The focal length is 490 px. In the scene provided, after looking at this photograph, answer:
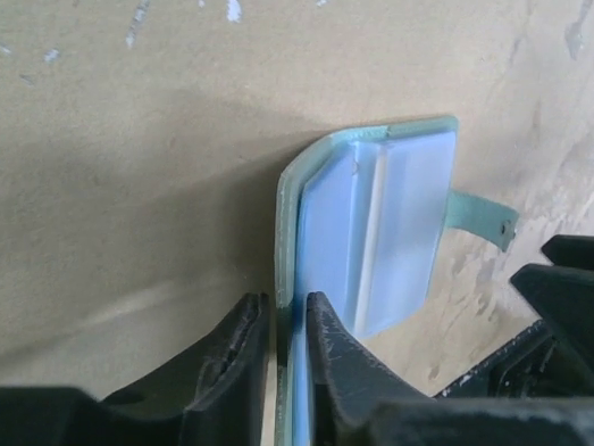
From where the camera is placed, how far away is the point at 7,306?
12.7 cm

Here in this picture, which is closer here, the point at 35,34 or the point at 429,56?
the point at 35,34

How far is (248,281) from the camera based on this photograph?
0.182 m

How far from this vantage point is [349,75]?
0.183 meters

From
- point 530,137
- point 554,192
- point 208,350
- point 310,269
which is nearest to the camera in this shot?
point 208,350

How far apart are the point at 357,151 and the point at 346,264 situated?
4.5 cm

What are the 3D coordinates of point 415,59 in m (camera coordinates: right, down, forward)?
(0.051, -0.070, 0.207)

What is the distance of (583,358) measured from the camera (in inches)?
7.54

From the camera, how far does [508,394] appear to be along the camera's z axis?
1.355 ft

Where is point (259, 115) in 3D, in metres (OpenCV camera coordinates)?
(-0.012, -0.035, 0.161)

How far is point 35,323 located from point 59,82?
0.064 meters

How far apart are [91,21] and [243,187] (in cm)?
6.8

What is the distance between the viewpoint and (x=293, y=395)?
152mm

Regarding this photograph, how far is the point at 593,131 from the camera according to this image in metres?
0.395

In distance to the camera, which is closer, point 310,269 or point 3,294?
point 3,294

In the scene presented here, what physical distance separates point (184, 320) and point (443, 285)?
7.12 inches

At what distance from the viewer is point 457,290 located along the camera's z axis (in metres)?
0.310

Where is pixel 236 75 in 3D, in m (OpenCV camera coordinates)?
(-0.018, -0.045, 0.151)

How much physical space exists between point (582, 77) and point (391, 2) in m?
0.232

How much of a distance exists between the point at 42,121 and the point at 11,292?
45 mm

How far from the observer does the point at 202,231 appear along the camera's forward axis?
161 mm

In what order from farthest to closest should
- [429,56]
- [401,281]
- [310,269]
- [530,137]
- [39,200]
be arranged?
[530,137]
[401,281]
[429,56]
[310,269]
[39,200]

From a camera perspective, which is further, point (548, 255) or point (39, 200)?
point (548, 255)
